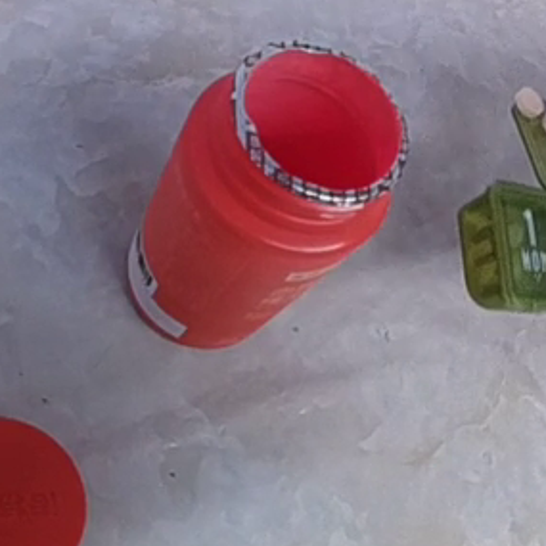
the red plastic bottle grip opening: 47 millimeters
range to the red plastic bottle: 141 millimeters
